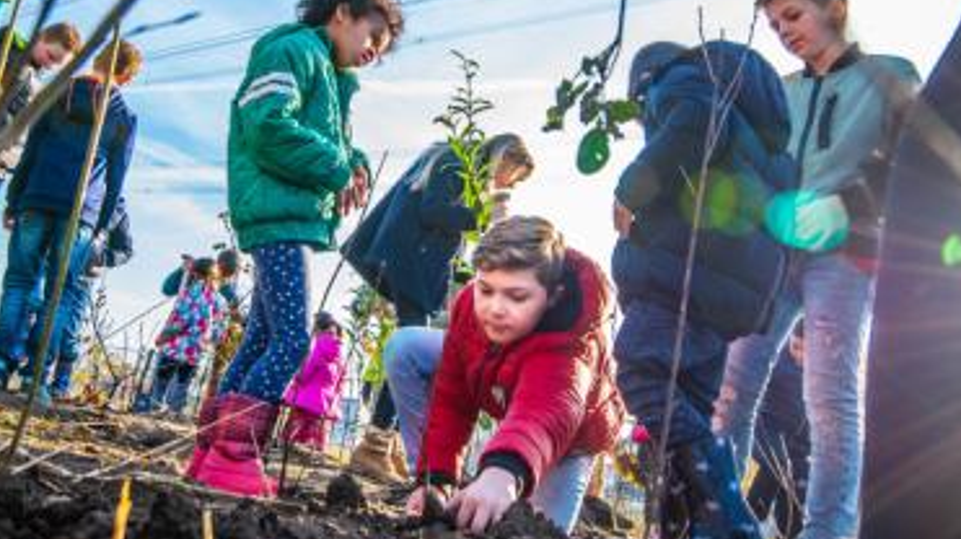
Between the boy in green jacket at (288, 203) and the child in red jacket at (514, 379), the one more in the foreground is the child in red jacket.
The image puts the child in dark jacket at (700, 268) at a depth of 2.34 m.
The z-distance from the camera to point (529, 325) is 2.25 m.
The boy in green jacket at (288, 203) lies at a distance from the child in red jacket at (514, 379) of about 0.76 m.
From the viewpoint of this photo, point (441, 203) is 3.49 m away.
